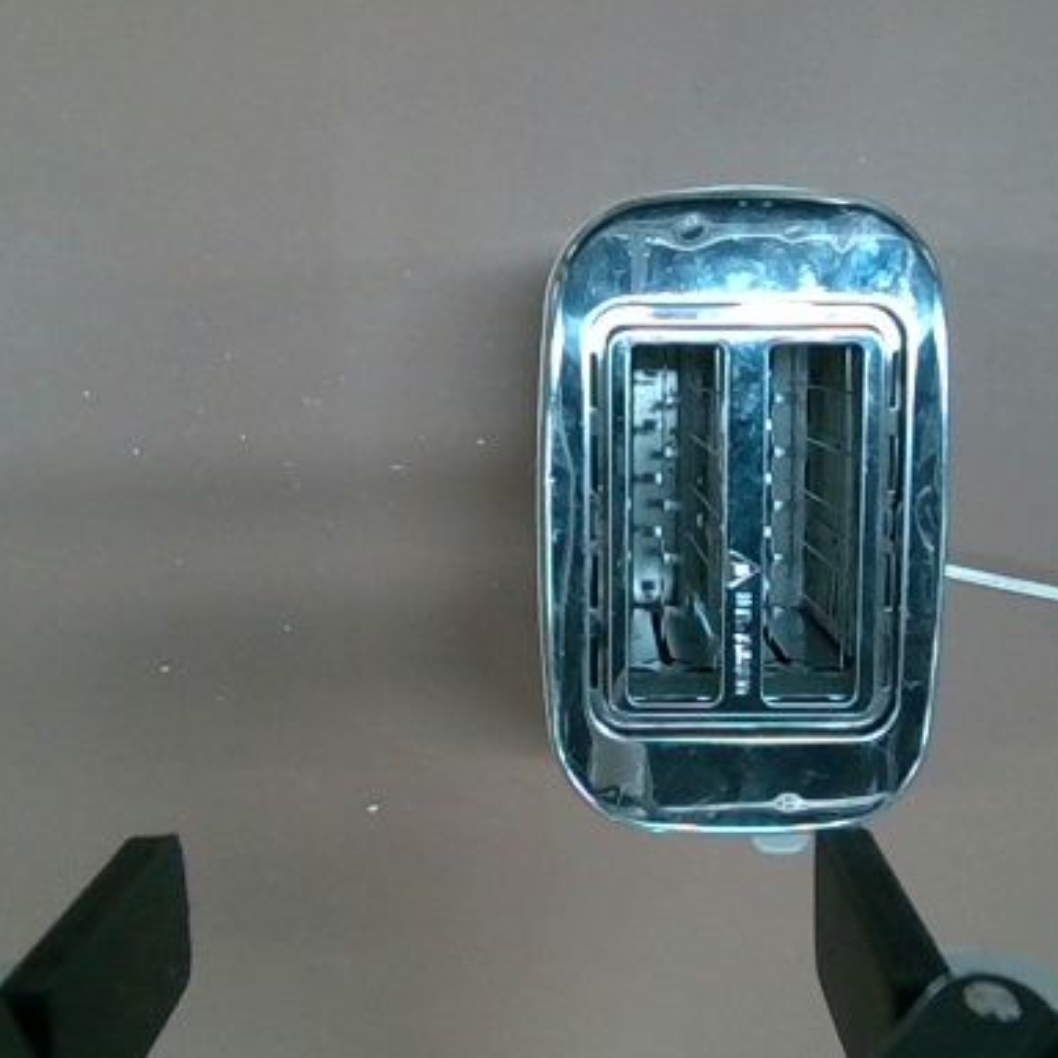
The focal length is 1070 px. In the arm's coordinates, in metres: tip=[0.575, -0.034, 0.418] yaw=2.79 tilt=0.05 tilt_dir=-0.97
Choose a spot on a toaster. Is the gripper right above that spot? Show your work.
Toaster: pixel (745, 544)
Spot straight below the gripper: (561, 559)
Offset right in the image ≈ 0.070 m
Offset up in the image ≈ 0.007 m
Image right, in the arm's axes = (cos(yaw), sin(yaw)) = (cos(2.79), sin(2.79)) = (-0.939, 0.344)
Image up, in the arm's axes = (-sin(yaw), cos(yaw)) = (-0.344, -0.939)
Move = offset right * image right + offset up * image up = 0.070 * (-0.939, 0.344) + 0.007 * (-0.344, -0.939) = (-0.068, 0.018) m
New position = tip + move = (0.575, -0.034) + (-0.068, 0.018) = (0.507, -0.016) m
Length of the move = sqrt((-0.068)^2 + 0.018^2) = 0.070 m
Lined up (within 0.02 m)? 0.070 >= 0.02, so no
